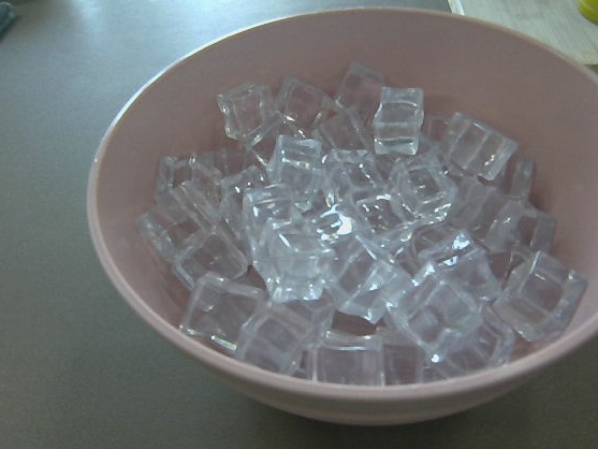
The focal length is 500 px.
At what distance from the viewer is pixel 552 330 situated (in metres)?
0.158

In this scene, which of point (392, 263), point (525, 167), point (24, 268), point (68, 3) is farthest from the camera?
point (68, 3)

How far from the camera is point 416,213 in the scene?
21.0 centimetres

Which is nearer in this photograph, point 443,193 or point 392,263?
point 392,263

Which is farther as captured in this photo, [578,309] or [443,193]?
[443,193]

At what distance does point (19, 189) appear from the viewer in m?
0.308

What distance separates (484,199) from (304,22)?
121 mm

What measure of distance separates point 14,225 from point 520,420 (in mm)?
277

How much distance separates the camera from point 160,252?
198 millimetres

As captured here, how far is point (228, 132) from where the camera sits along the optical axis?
0.795ft

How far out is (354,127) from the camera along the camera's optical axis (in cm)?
24.9

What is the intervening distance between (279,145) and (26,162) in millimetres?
185

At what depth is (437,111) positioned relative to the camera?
246 mm

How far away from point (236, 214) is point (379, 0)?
0.303 m

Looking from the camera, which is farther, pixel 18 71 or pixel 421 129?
pixel 18 71

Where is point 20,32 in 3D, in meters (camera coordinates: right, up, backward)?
(-0.243, 0.168, -0.440)

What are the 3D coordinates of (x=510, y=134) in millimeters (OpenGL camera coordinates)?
(95, 40, -221)

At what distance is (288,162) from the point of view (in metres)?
0.232

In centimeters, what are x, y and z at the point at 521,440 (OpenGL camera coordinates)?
(8.6, -8.4, -19.3)

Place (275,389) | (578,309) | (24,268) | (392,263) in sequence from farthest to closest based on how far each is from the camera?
(24,268), (392,263), (578,309), (275,389)

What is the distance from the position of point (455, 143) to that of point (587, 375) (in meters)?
0.114

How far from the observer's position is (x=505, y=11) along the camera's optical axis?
0.372 meters

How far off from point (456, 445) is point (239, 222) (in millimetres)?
124
